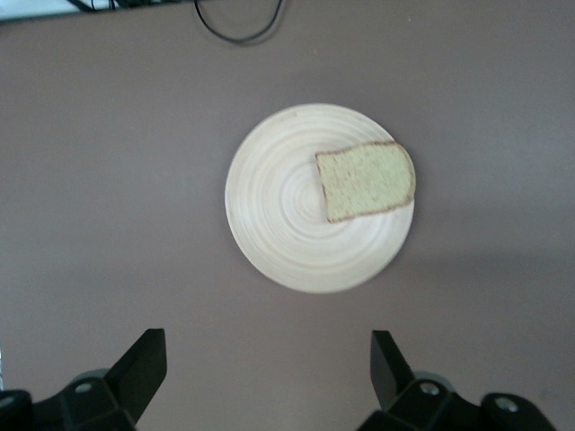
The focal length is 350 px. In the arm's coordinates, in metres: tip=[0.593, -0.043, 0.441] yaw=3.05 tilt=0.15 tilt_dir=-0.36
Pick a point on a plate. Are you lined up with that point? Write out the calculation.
Plate: pixel (282, 231)
Spot straight below the gripper: (321, 243)
Error right in the picture ≈ -0.066 m
Error up in the picture ≈ 0.021 m
Picture right, in the arm's axes = (cos(yaw), sin(yaw)) = (cos(3.05), sin(3.05)) = (-0.996, 0.091)
Picture up, in the arm's axes = (-sin(yaw), cos(yaw)) = (-0.091, -0.996)
Move = error right × picture right + error up × picture up = -0.066 × (-0.996, 0.091) + 0.021 × (-0.091, -0.996) = (0.064, -0.027) m
New position = tip + move = (0.593, -0.043) + (0.064, -0.027) = (0.657, -0.070) m
Distance to move = √(0.064² + (-0.027)²) = 0.069 m
Lined up (within 0.02 m)? 0.069 ≥ 0.02, so no
